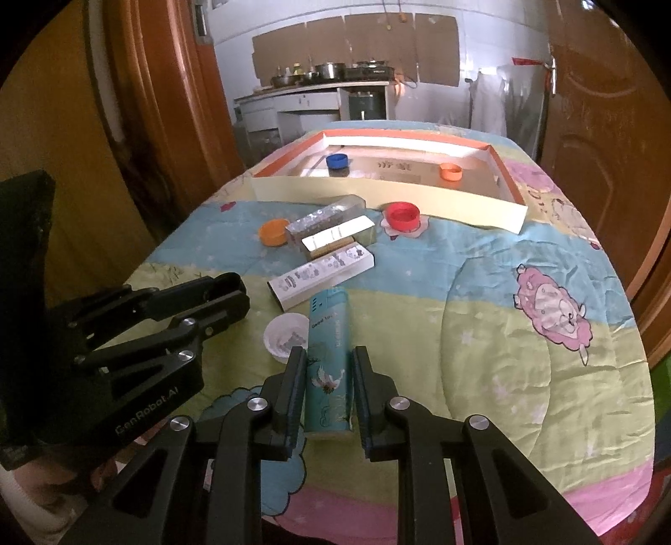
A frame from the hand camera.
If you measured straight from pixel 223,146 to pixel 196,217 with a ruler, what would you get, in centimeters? 14.0 cm
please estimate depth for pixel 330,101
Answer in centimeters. 144.0 cm
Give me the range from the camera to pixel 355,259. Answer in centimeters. 18.8 cm
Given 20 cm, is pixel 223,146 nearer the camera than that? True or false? False
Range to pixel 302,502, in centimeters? 9.0 cm
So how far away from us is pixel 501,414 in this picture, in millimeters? 104 mm
